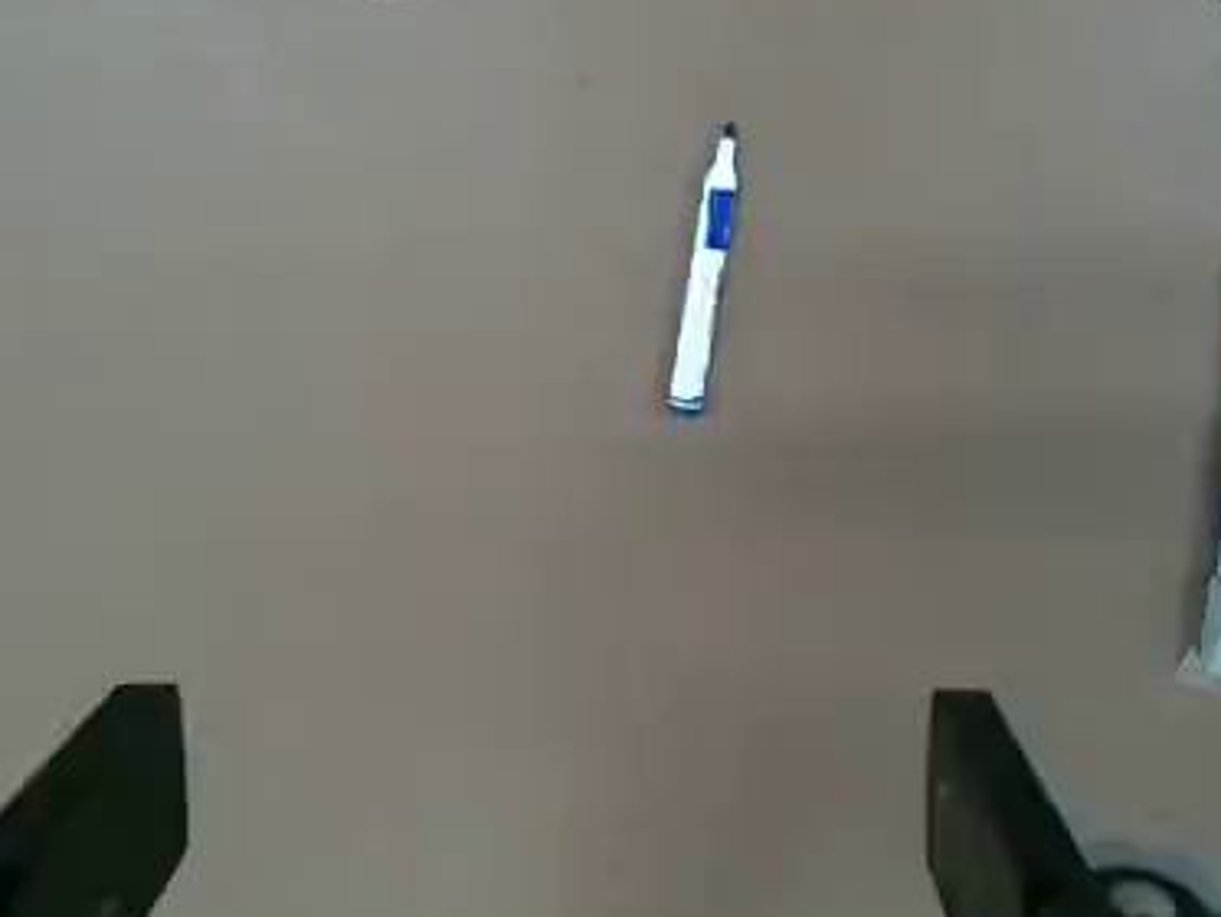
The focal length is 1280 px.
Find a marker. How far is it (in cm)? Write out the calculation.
Location: (725, 178)
Opposite edges: (684, 415), (732, 124)
Apparent size = sqrt((732 - 684)^2 + (415 - 124)^2) = 295 px
Physical size ≈ 13.9 cm
Distance = focal length * physical size / apparent size = 1280 * 13.9 / 295 = 60.3 cm
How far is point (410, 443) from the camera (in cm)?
61.2
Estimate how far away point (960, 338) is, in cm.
60.6
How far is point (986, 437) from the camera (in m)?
0.611
